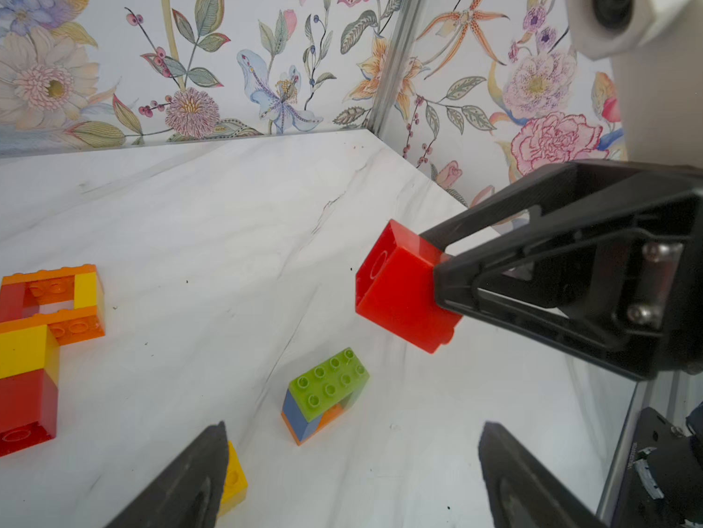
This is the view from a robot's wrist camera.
[request] Which way does the yellow brick seen at (24, 350) slide in the picture if it's pulled away from the lime green lego brick seen at (338, 376), right or left?
[1] left [2] right
[reply] [1] left
[request] Which sideways nudge to the yellow brick seen at (24, 350) is the risky one with the lime green lego brick seen at (338, 376) nearby, left or right from the camera's view?
[1] right [2] left
[reply] [1] right
